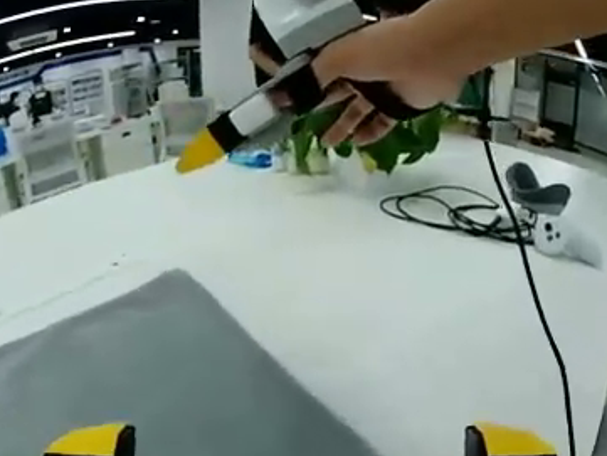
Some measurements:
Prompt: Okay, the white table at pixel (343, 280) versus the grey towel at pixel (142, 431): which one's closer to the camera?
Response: The grey towel.

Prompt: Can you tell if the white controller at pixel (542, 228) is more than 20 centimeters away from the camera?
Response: yes

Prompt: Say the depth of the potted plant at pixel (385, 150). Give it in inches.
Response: Its depth is about 26.5 inches.

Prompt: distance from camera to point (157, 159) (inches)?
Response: That's 102.7 inches.

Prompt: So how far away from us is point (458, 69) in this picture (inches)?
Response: The depth is 8.3 inches.

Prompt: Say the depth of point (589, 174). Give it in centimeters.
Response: 116.7 centimeters or so.

